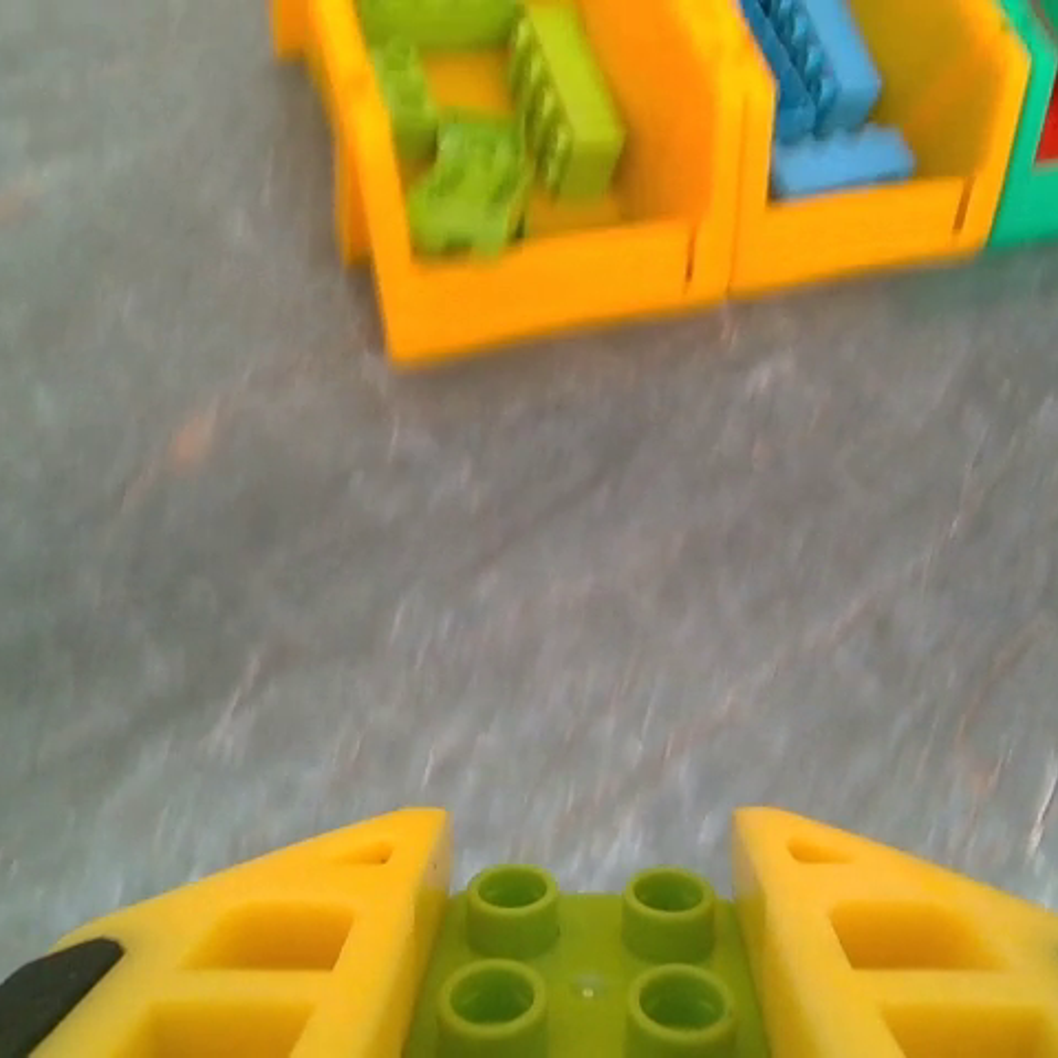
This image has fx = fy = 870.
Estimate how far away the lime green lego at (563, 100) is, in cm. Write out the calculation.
Real size ≈ 3.4 cm
Opposite edges: (520, 114), (607, 88)
Apparent size = sqrt((607 - 520)^2 + (114 - 88)^2) = 91 px
Depth = focal length * real size / apparent size = 870 * 3.4 / 91 = 32.5 cm
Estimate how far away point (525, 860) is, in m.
0.253
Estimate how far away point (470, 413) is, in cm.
29.5
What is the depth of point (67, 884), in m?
0.222
